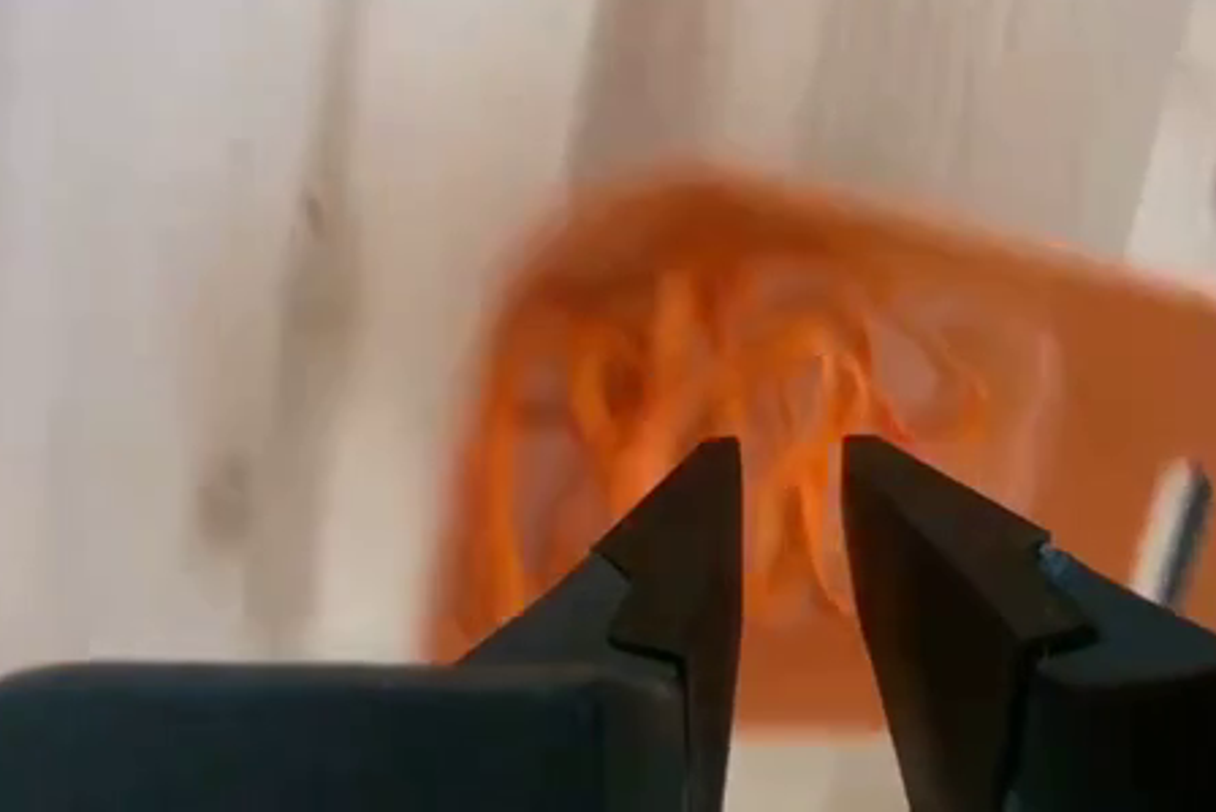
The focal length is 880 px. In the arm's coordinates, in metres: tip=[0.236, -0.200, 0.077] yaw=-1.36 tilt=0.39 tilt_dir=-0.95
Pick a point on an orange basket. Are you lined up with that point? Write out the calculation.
Orange basket: at (742, 308)
Spot straight below the gripper: (623, 358)
Gap right in the picture ≈ 0.026 m
Gap up in the picture ≈ 0.010 m
Picture right, in the arm's axes = (cos(yaw), sin(yaw)) = (cos(-1.36), sin(-1.36)) = (0.209, -0.978)
Picture up, in the arm's axes = (-sin(yaw), cos(yaw)) = (0.978, 0.209)
Move = gap right × picture right + gap up × picture up = 0.026 × (0.209, -0.978) + 0.010 × (0.978, 0.209) = (0.015, -0.023) m
Goal = tip + move = (0.236, -0.200) + (0.015, -0.023) = (0.251, -0.223) m
Distance to move = √(0.015² + (-0.023)²) = 0.027 m
Lined up (within 0.02 m)? 0.027 ≥ 0.02, so no
